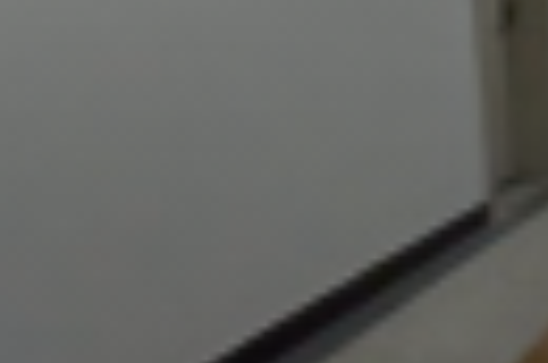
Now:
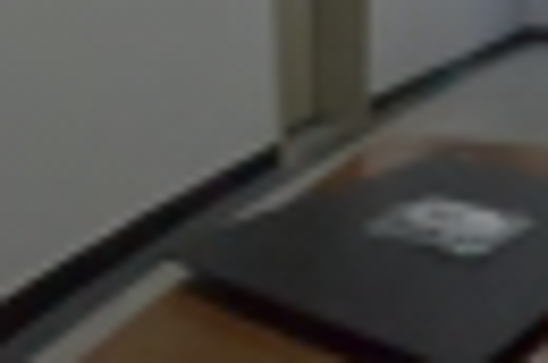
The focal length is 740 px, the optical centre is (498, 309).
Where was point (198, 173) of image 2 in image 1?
[418, 228]
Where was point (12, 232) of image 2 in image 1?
[257, 279]
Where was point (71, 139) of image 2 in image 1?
[308, 196]
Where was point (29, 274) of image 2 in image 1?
[271, 318]
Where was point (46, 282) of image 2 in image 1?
[286, 326]
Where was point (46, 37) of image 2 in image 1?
[283, 104]
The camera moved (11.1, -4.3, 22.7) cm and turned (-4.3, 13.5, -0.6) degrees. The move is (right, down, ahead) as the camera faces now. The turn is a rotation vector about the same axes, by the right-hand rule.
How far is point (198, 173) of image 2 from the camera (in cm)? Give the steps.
Same point in image 1: (418, 228)
Lens distortion: too large to triangulate
Depth ~ 250.4 cm
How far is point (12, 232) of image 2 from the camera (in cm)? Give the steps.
Same point in image 1: (257, 279)
Lens distortion: too large to triangulate
Depth ~ 166.9 cm
